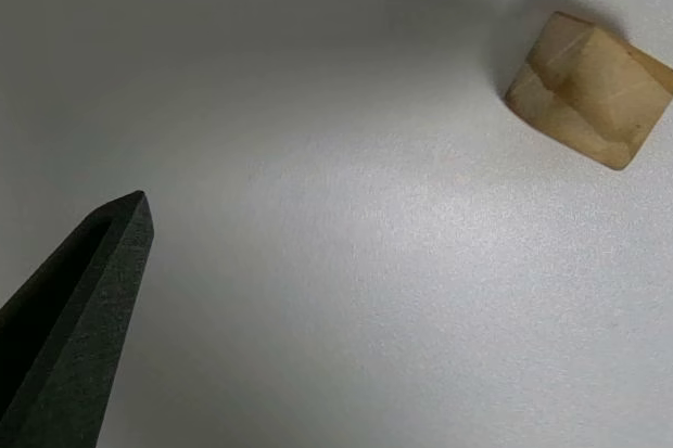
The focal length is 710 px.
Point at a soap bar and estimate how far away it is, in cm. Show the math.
Position in the image: (594, 90)
Opposite edges: (528, 55), (653, 126)
Apparent span = √((653 - 528)² + (126 - 55)²) = 144 px
Actual span ≈ 3.4 cm
Distance = focal length · actual span / apparent span = 710 · 3.4 / 144 = 16.8 cm
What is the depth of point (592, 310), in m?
0.215
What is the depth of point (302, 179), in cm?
18.6
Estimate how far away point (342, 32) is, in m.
0.172
